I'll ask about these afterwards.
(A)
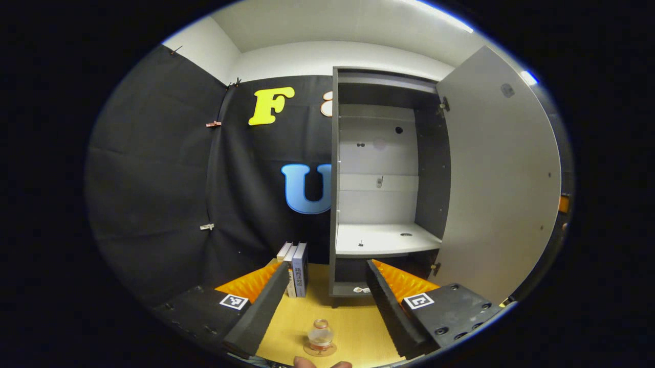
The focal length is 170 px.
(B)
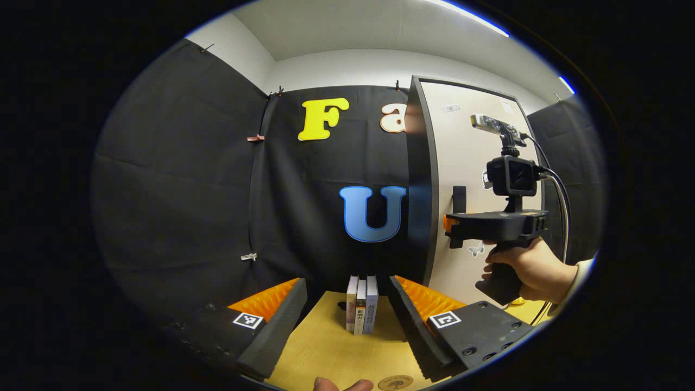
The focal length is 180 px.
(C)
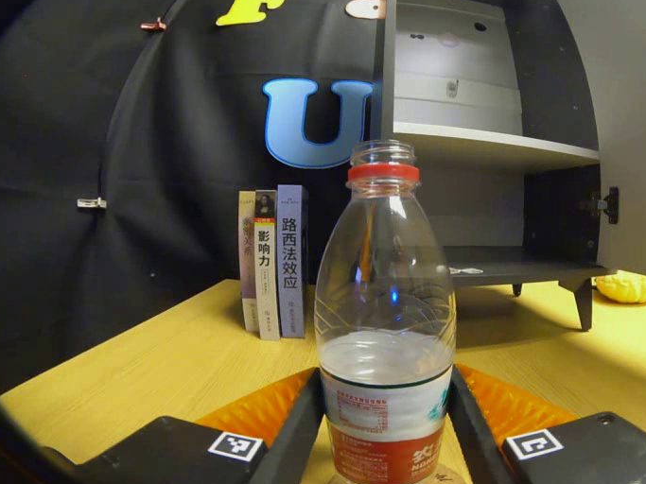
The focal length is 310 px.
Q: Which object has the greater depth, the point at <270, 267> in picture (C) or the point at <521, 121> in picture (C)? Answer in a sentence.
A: That's the point at <521, 121> in picture (C).
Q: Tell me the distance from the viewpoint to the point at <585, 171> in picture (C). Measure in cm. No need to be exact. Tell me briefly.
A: About 35 centimetres.
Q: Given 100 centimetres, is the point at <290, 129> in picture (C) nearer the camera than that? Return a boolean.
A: true
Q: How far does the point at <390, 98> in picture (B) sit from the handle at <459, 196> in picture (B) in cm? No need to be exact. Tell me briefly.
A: Close to 86 centimetres.
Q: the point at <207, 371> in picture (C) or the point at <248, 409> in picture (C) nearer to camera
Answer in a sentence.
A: That's the point at <248, 409> in picture (C).
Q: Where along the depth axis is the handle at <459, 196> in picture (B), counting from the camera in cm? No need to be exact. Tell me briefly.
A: 32 centimetres, roughly.
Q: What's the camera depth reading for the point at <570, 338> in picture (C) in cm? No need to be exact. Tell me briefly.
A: 35 centimetres from the camera.
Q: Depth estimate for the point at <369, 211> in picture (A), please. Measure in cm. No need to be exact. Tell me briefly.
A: Close to 69 centimetres.
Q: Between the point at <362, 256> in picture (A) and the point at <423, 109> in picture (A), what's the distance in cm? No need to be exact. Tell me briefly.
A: ~80 centimetres
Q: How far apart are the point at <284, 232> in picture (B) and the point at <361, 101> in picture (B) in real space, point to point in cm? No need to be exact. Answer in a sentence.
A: I'd say 94 centimetres.
